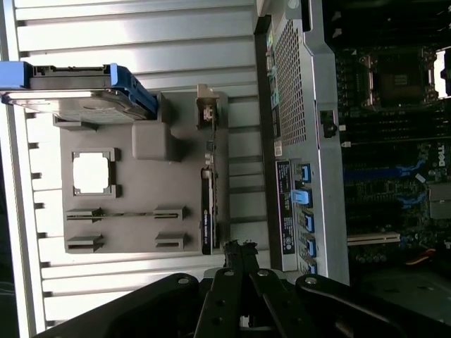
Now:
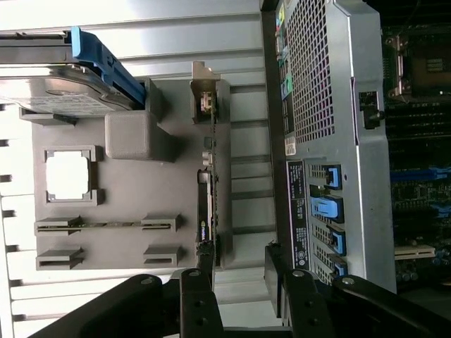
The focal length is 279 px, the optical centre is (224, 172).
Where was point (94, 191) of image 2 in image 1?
[113, 186]
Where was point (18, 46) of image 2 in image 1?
[69, 76]
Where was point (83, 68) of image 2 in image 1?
[116, 91]
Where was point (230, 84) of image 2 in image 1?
[228, 96]
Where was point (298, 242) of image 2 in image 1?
[285, 230]
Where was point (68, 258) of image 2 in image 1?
[91, 242]
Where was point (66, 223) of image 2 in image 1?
[90, 213]
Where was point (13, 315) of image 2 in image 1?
[43, 292]
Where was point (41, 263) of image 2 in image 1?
[69, 246]
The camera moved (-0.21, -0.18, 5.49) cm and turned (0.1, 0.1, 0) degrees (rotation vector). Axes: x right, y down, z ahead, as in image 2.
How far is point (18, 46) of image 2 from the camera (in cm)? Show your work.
In image 1: (69, 76)
Lens distortion: small
Corrected for the turn = (69, 76) rotated by (-0.1, -0.1, 0) degrees = (68, 76)
Disparity in x = 68 - 18 = 50 px
Pixels from centre = 68 - 224 = -156 px
Depth = (focal length · move right - pixels from centre · move ahead) / disparity = (279 · (-0.21) - (-156) · 5.49) / 50 = (-58.59 - (-856.44)) / 50 = 797.85 / 50 = 16.0 cm
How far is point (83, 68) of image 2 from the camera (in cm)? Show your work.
In image 1: (116, 91)
Lens distortion: small
Corrected for the turn = (116, 91) rotated by (-0.1, -0.1, 0) degrees = (115, 91)
Disparity in x = 115 - 83 = 32 px
Pixels from centre = 115 - 224 = -109 px
Depth = (focal length · move right - pixels from centre · move ahead) / disparity = (279 · (-0.21) - (-109) · 5.49) / 32 = (-58.59 - (-598.41)) / 32 = 539.82 / 32 = 16.9 cm
